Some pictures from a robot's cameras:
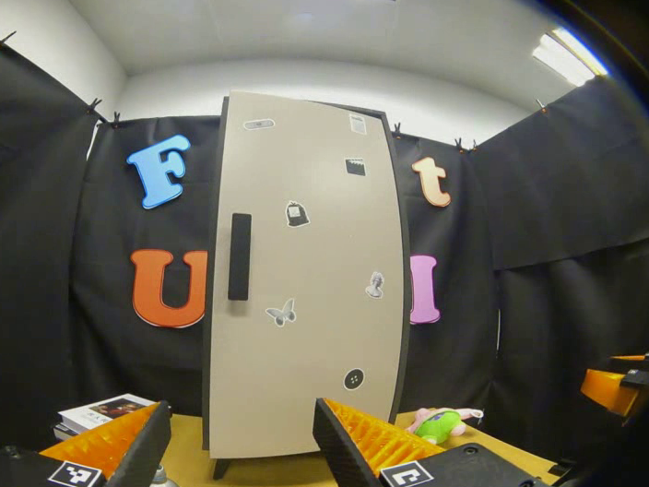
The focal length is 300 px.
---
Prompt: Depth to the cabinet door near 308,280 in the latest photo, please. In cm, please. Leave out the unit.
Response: 49.5

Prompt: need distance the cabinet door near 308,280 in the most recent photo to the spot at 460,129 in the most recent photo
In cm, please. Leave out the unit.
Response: 187.8

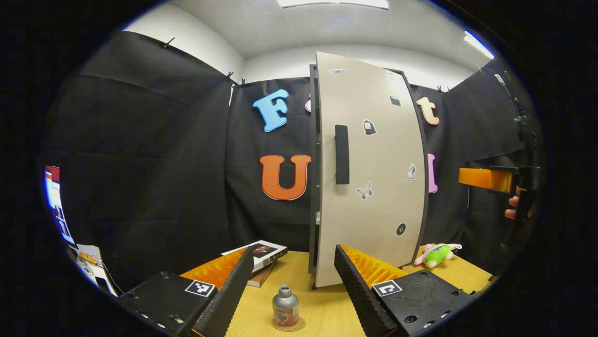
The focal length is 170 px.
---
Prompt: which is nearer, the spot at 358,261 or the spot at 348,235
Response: spot at 358,261

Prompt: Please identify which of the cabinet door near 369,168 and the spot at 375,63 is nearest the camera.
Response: cabinet door near 369,168

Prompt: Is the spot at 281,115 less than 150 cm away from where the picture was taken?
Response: yep

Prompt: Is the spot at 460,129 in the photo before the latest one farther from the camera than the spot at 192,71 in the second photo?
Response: yep

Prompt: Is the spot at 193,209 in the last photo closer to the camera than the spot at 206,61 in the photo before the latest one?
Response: yep

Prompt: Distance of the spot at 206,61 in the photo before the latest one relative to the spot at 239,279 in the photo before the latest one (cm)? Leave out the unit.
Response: 208.5

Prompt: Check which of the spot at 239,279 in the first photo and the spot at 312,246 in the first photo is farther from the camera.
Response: spot at 312,246 in the first photo

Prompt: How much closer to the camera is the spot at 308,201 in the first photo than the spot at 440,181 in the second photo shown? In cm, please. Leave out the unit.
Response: 26.8

